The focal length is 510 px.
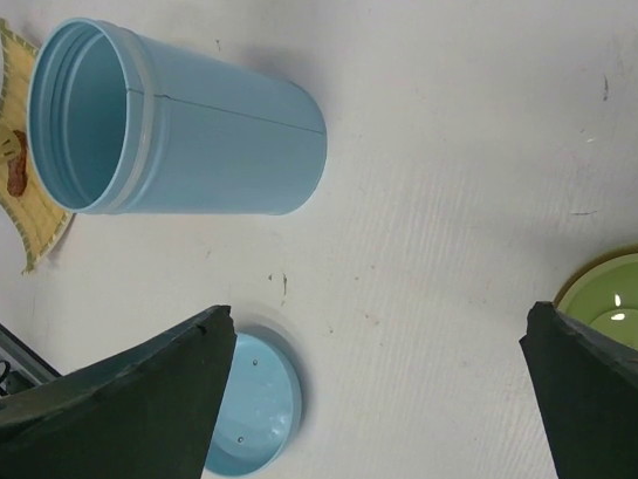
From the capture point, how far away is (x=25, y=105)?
26.03 inches

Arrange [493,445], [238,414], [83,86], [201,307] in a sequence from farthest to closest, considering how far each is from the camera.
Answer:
[201,307] > [238,414] > [83,86] > [493,445]

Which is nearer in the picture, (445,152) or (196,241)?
(445,152)

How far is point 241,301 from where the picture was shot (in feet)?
1.455

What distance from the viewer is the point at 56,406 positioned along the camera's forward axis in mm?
79

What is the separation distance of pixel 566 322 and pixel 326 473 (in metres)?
0.324

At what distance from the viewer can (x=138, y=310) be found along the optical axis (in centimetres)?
54.3

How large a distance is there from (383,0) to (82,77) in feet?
0.651

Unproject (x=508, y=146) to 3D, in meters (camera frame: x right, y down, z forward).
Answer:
(0.113, -0.055, 0.292)

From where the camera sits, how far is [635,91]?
0.248 m

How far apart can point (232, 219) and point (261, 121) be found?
0.458 feet

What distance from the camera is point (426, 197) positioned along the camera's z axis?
32.8cm

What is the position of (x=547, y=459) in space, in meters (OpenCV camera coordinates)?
(0.136, 0.131, 0.281)

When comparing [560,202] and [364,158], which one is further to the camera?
[364,158]

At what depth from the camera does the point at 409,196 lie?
33.6cm

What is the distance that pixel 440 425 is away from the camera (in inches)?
12.83

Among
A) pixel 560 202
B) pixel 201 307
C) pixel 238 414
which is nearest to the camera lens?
pixel 560 202

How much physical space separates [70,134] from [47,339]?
1.396 ft

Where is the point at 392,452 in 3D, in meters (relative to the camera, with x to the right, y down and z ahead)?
(0.053, 0.152, 0.351)

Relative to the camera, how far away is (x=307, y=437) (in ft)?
1.320

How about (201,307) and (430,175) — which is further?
(201,307)

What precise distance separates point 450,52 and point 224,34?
8.47 inches

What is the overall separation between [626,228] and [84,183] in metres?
0.321
